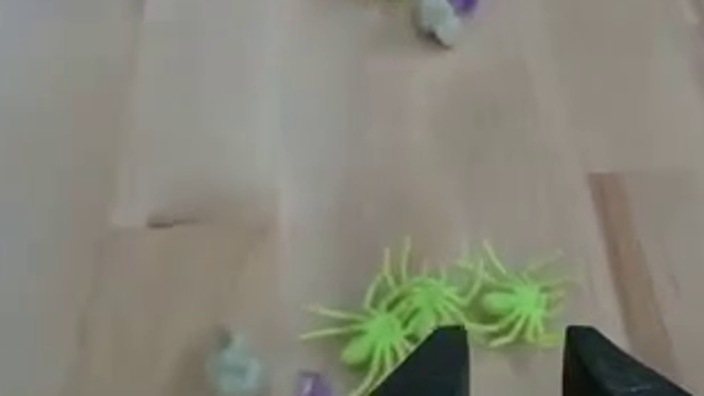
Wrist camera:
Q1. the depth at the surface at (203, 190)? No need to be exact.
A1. 21 centimetres or so.

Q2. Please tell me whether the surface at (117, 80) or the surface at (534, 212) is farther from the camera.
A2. Probably the surface at (117, 80).

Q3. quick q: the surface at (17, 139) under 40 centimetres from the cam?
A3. Yes.

